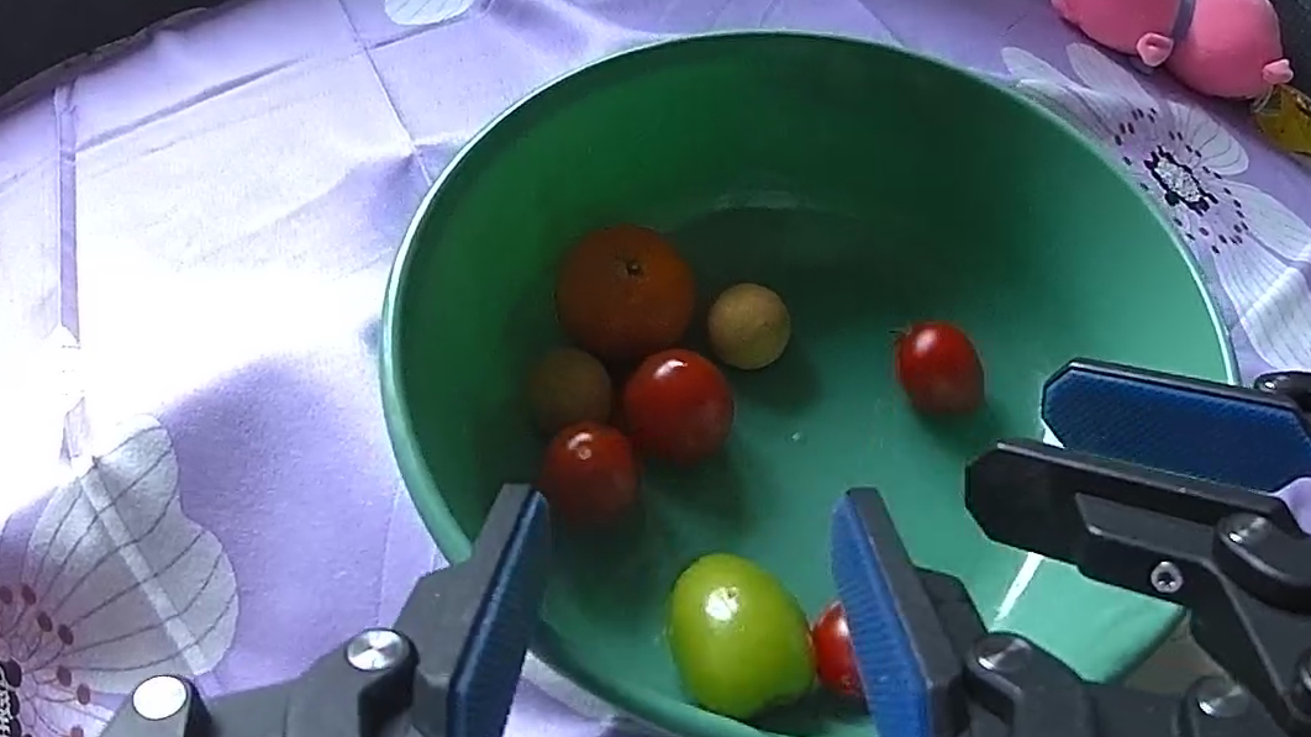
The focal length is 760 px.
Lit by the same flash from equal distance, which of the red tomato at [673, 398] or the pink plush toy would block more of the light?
the pink plush toy

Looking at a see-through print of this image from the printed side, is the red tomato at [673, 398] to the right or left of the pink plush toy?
left

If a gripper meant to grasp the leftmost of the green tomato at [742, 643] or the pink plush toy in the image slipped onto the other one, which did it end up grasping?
the pink plush toy

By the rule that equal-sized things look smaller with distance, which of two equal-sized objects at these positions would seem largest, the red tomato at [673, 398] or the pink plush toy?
the red tomato

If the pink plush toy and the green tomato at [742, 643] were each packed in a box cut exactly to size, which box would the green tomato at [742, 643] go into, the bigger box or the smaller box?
the smaller box

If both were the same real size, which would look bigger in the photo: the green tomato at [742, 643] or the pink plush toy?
the green tomato

